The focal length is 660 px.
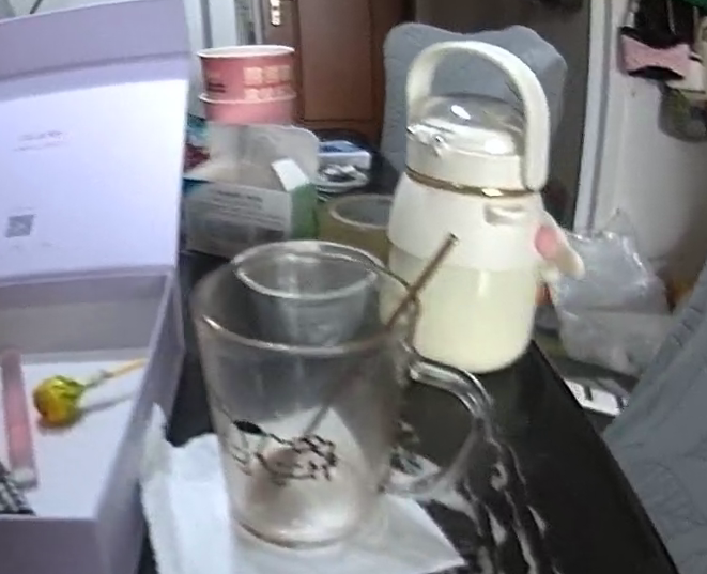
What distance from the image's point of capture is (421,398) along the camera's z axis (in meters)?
0.386

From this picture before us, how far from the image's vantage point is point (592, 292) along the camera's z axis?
1.937 m

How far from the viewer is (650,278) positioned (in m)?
1.984

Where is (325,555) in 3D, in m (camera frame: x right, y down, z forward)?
(-0.010, 0.114, 0.266)

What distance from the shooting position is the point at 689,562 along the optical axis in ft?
1.346

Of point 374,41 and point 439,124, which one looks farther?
point 374,41

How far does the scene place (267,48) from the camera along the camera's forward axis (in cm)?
58.0

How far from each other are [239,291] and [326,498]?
3.64 inches

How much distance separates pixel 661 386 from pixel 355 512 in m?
0.370

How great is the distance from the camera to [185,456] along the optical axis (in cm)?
31.9

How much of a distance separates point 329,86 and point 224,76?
3503 mm

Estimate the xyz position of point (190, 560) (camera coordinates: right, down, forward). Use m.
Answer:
(-0.067, 0.115, 0.255)

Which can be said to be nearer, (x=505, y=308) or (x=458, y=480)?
(x=458, y=480)

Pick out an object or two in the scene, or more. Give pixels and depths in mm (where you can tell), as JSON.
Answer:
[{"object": "spoon", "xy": [421, 282]}, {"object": "white bottle", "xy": [475, 208], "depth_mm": 360}, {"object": "white napkin", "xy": [293, 572], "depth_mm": 257}]

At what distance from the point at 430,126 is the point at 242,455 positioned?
213 mm

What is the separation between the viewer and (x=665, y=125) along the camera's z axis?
1.887 meters

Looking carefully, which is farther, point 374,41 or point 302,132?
point 374,41

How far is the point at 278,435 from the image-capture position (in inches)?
9.21
